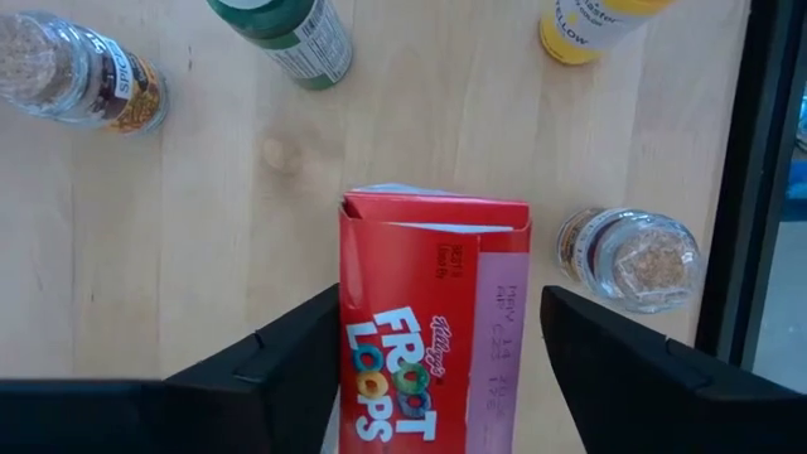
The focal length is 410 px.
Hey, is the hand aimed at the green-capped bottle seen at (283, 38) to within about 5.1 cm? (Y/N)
N
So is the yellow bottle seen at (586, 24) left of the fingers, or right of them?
Right
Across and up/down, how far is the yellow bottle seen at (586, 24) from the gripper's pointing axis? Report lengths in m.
0.059 m right, then 0.077 m up
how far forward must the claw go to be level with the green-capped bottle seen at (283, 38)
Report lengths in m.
0.053 m
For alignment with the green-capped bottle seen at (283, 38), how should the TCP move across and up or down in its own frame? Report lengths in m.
0.052 m left, then 0.070 m up
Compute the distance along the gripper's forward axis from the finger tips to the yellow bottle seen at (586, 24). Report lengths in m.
0.078 m
